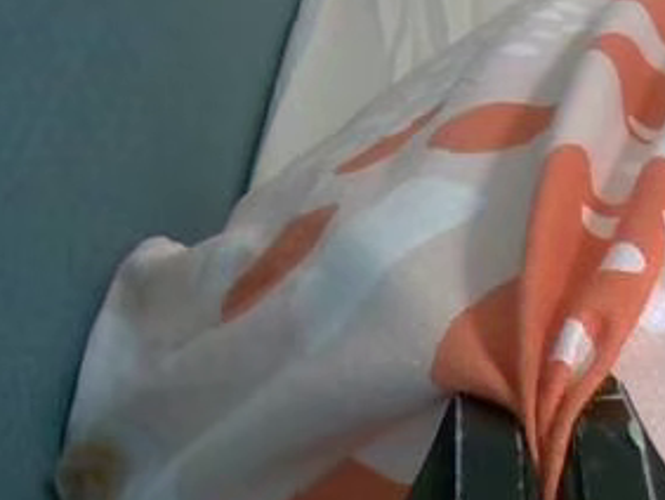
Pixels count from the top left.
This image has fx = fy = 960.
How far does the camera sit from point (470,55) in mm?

Somewhere near 193mm.

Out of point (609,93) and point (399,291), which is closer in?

The nearer one is point (399,291).

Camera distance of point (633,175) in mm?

134mm from the camera.

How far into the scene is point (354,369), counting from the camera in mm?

About 121mm from the camera.

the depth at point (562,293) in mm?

About 111mm from the camera.

